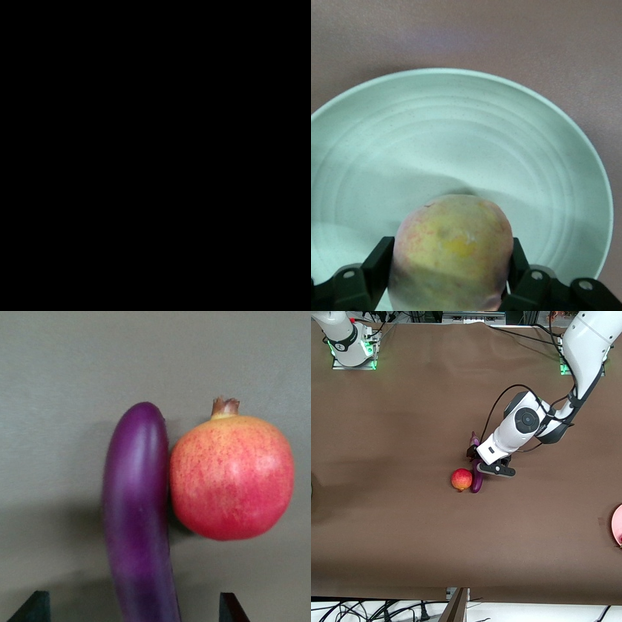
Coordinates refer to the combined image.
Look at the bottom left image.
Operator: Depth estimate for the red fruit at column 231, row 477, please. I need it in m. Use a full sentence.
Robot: The image puts the red fruit at column 231, row 477 at a depth of 0.149 meters.
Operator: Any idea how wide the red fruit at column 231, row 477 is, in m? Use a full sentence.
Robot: The real-world width of the red fruit at column 231, row 477 is close to 0.071 meters.
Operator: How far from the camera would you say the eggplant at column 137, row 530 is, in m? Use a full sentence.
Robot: The depth at the eggplant at column 137, row 530 is 0.168 meters.
